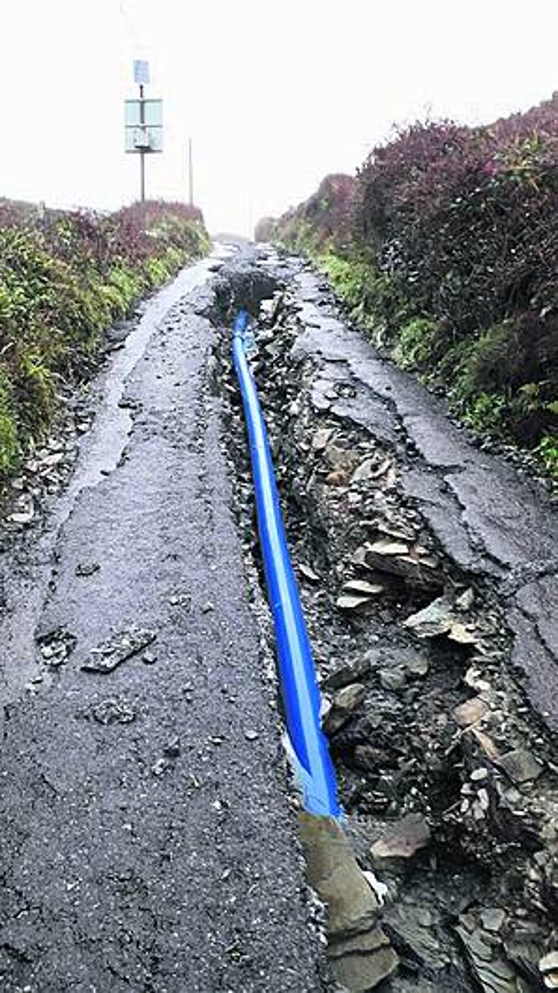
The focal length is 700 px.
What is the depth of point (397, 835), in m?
3.61
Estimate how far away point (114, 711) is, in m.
4.01
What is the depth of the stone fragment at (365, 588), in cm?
540.0
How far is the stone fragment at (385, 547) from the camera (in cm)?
534.6
